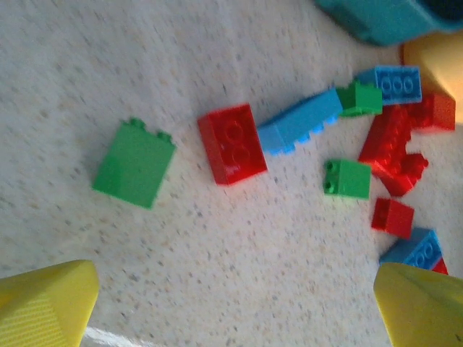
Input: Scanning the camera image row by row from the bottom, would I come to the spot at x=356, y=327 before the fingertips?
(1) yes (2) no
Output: (1)
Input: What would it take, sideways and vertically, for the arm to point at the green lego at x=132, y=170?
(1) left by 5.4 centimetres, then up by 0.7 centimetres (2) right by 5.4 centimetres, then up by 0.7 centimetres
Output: (1)
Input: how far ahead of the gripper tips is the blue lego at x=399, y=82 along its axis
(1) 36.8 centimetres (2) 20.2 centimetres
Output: (2)
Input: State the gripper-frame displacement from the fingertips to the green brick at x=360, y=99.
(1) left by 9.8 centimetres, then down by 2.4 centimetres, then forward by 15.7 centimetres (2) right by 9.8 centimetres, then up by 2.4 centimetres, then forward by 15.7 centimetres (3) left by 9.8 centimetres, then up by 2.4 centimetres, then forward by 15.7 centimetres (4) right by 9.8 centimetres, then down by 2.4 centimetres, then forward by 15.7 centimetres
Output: (2)
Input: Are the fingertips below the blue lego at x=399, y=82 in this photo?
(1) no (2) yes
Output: (2)
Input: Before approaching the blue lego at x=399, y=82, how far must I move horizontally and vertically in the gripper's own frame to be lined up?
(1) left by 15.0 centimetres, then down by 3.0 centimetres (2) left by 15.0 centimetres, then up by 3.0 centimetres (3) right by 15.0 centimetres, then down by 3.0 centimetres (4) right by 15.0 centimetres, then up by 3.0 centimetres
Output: (4)
